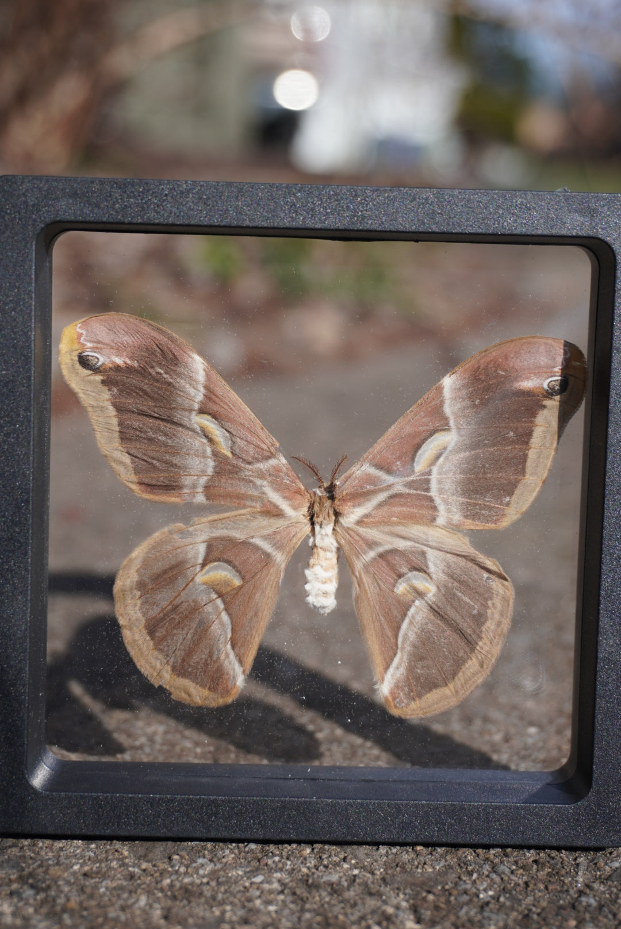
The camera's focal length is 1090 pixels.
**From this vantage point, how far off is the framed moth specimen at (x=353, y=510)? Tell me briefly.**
The estimated depth of the framed moth specimen at (x=353, y=510) from the camera is 0.250 metres.

